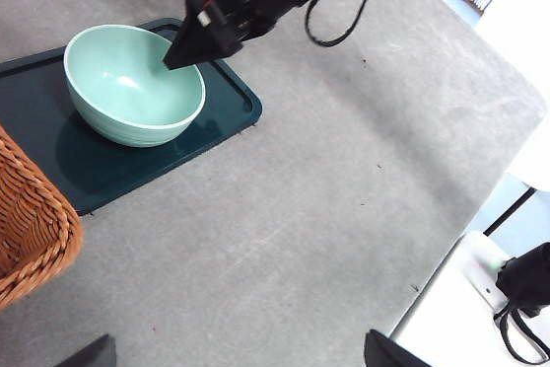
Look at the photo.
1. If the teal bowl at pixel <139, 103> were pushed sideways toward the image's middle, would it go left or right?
right
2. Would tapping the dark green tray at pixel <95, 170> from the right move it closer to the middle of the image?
no
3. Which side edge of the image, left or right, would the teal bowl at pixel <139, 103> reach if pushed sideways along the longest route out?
right
